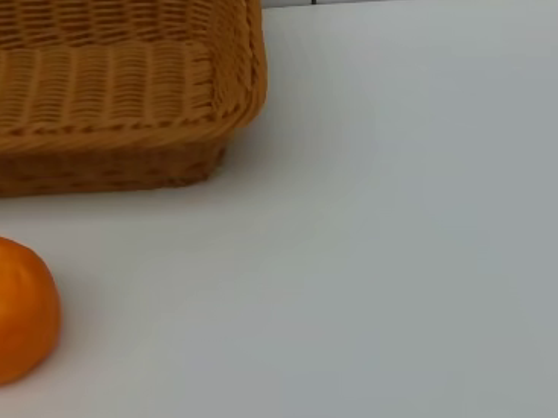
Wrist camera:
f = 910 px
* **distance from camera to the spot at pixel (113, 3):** 635 millimeters
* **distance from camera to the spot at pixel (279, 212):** 538 millimeters
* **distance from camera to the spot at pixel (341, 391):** 445 millimeters
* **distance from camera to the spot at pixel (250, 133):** 592 millimeters
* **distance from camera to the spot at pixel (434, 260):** 504 millimeters
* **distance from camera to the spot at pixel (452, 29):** 664 millimeters
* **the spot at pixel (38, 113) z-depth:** 591 millimeters
